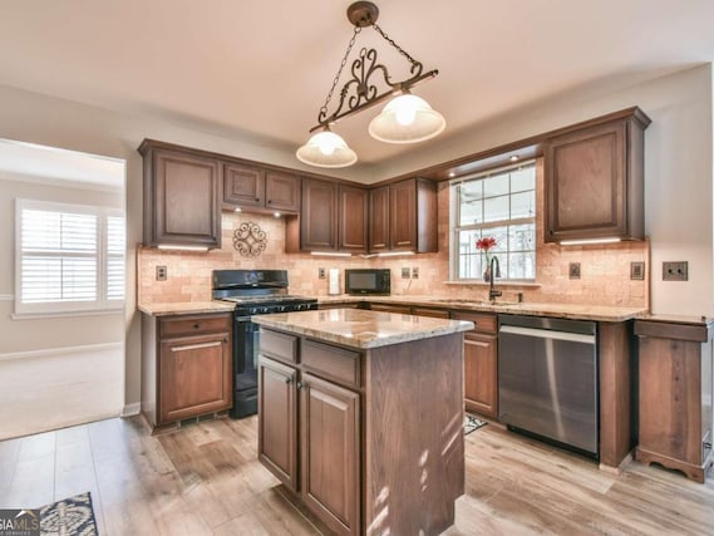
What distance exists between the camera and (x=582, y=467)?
2.34 m

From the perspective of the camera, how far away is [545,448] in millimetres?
2600

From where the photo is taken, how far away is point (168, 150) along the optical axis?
3.26 meters

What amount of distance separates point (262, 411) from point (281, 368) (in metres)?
0.37

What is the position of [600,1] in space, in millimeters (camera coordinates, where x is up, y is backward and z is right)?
(1368, -1932, 1252)

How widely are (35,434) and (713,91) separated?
538cm

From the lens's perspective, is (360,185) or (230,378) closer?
(230,378)

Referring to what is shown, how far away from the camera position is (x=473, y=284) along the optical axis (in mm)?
3867

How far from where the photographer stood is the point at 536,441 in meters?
2.70

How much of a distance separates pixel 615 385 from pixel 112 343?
21.7ft

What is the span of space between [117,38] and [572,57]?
2.83m

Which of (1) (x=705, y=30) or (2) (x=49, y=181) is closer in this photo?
(1) (x=705, y=30)

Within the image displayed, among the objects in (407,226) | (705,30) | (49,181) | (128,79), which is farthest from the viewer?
(49,181)

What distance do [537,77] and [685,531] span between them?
9.11 feet

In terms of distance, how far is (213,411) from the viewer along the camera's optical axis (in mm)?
3117

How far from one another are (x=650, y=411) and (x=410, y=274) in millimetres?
2660

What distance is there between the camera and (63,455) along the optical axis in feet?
8.41

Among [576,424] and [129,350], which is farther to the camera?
[129,350]

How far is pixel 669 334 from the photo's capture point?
2265 mm

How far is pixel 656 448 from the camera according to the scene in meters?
2.33

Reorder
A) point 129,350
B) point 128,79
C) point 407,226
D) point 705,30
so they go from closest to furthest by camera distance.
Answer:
point 705,30
point 128,79
point 129,350
point 407,226

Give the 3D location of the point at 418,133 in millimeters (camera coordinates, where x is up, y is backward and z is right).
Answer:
(750, -2109, 343)

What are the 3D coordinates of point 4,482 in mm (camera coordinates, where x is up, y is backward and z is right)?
(-1242, -2215, -2041)
